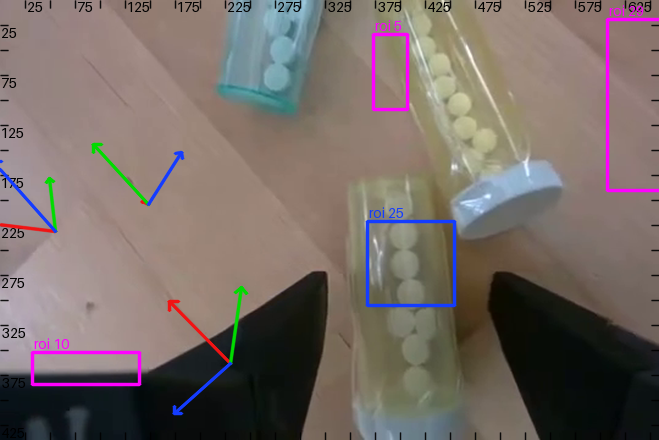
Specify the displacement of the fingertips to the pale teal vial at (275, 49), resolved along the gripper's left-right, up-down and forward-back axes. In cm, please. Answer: 3.9 to the left, then 6.1 up, then 1.7 forward
